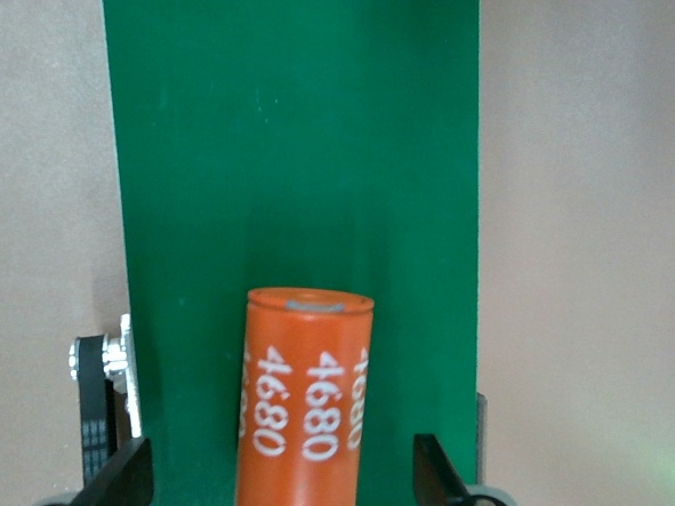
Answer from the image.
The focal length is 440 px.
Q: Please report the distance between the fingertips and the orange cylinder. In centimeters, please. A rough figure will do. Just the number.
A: 3
